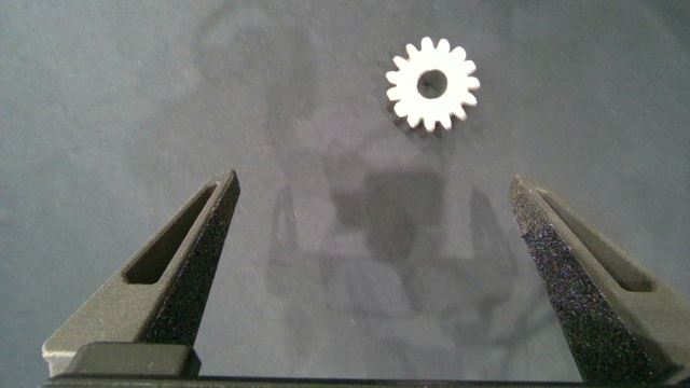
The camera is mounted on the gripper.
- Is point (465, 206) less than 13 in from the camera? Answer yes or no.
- Yes.
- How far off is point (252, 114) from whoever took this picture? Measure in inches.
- 7.5 in.
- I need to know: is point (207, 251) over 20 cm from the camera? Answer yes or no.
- No.
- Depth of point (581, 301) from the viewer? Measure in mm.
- 84 mm.
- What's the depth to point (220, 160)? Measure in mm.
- 194 mm.
